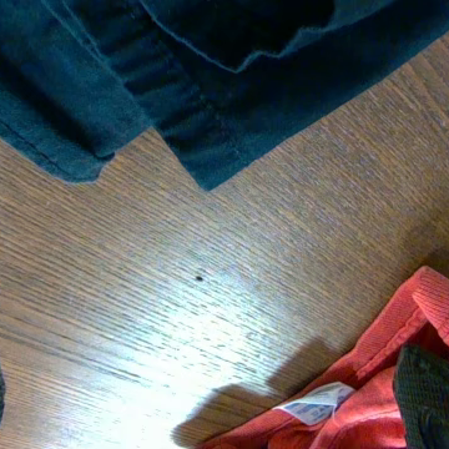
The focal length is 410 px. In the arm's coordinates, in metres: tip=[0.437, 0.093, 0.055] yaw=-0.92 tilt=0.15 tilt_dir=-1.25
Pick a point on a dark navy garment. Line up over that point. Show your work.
Dark navy garment: pixel (74, 72)
Going straight down, the gripper lands at: (174, 233)
Error right in the image: about -0.023 m
Error up in the image: about 0.062 m
Image right, in the arm's axes = (cos(yaw), sin(yaw)) = (cos(-0.92), sin(-0.92)) = (0.606, -0.796)
Image up, in the arm's axes = (-sin(yaw), cos(yaw)) = (0.796, 0.606)
Move = error right * image right + error up * image up = -0.023 * (0.606, -0.796) + 0.062 * (0.796, 0.606) = (0.035, 0.056) m
Target = tip + move = (0.437, 0.093) + (0.035, 0.056) = (0.472, 0.149) m
Distance to move = sqrt(0.035^2 + 0.056^2) = 0.066 m
Already lined up (within 0.02 m)? 0.066 >= 0.02, so no
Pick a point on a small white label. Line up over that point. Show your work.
Small white label: pixel (313, 407)
Going straight down, the gripper lands at: (174, 233)
Error right in the image: about 0.067 m
Error up in the image: about -0.102 m
Image right, in the arm's axes = (cos(yaw), sin(yaw)) = (cos(-0.92), sin(-0.92)) = (0.606, -0.796)
Image up, in the arm's axes = (-sin(yaw), cos(yaw)) = (0.796, 0.606)
Move = error right * image right + error up * image up = 0.067 * (0.606, -0.796) + (-0.102) * (0.796, 0.606) = (-0.041, -0.115) m
Target = tip + move = (0.437, 0.093) + (-0.041, -0.115) = (0.396, -0.022) m
Distance to move = sqrt((-0.041)^2 + (-0.115)^2) = 0.122 m
Already lined up (within 0.02 m)? 0.122 >= 0.02, so no
